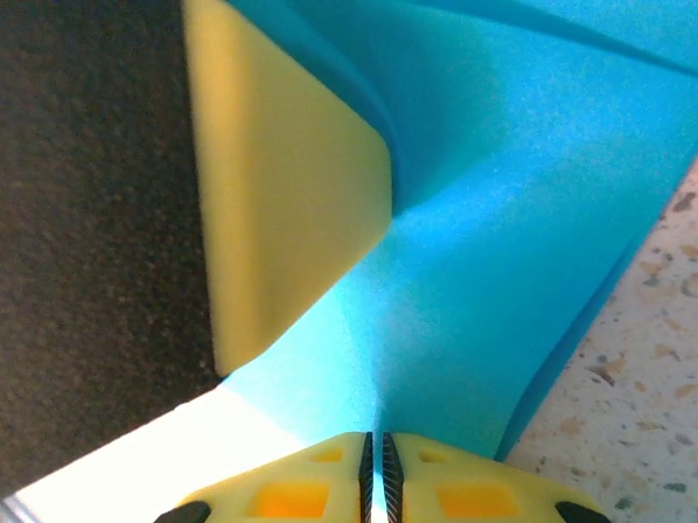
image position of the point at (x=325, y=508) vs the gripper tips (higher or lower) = lower
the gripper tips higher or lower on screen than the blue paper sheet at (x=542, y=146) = lower
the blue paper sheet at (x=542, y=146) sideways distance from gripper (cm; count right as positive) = 2.2
